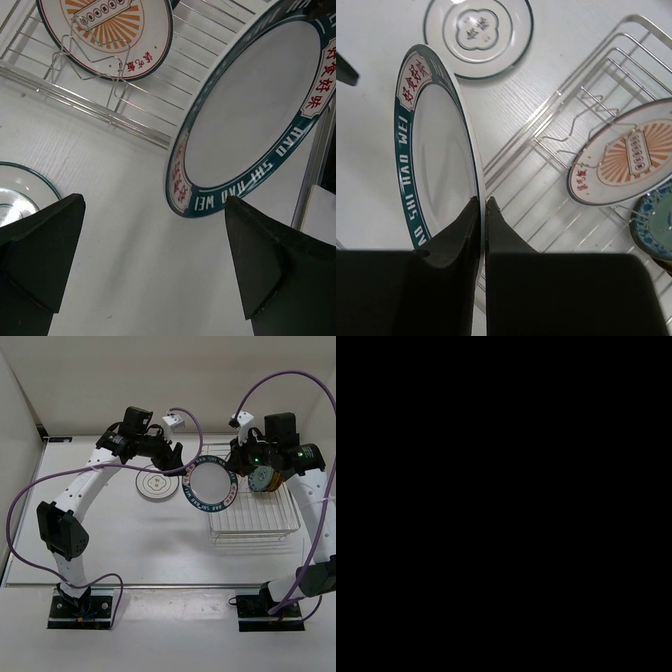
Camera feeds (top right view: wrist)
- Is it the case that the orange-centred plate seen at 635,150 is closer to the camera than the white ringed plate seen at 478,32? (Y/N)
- Y.
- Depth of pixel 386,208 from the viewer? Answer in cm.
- About 45cm.
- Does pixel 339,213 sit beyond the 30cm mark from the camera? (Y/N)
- Y.
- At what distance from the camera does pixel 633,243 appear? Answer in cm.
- About 43cm.
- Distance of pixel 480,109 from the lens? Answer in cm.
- About 45cm.
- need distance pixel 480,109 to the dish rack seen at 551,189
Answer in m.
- About 0.17m.
